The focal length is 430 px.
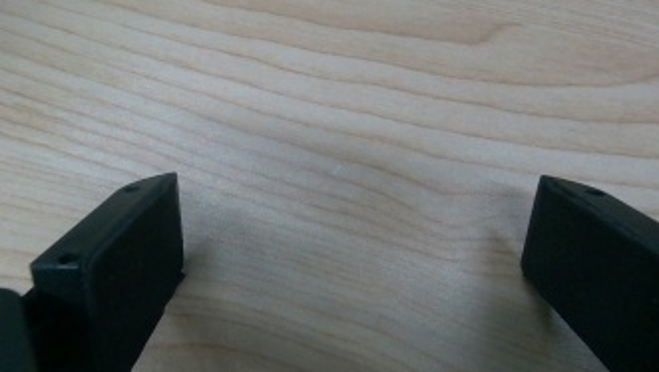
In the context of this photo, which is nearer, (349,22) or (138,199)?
(138,199)

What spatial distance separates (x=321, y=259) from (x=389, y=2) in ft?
0.295

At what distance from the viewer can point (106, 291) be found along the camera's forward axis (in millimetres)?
62

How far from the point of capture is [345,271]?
10.3 centimetres

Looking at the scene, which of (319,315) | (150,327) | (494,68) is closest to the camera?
(150,327)

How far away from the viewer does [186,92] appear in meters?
0.124

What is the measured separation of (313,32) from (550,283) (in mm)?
97

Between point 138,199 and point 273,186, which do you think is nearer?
point 138,199

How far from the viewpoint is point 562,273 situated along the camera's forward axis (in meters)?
0.081

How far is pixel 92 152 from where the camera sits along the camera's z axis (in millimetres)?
114

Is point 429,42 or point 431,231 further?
point 429,42

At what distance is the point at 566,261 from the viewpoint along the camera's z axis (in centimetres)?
8.0

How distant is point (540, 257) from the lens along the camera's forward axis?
87 millimetres

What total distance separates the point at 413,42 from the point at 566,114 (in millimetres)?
49

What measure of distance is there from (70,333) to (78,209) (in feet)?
0.185

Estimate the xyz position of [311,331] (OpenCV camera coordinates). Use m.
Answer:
(-0.004, 0.032, 0.096)

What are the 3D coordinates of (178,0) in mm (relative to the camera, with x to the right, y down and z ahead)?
(-51, -62, 141)

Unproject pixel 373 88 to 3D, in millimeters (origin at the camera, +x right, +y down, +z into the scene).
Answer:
(13, -28, 127)

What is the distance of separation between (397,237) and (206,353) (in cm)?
5.1

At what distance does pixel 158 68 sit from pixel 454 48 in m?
0.091

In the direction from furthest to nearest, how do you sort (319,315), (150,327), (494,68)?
(494,68) > (319,315) > (150,327)

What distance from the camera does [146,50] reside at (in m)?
0.131

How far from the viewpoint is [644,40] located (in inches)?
5.44
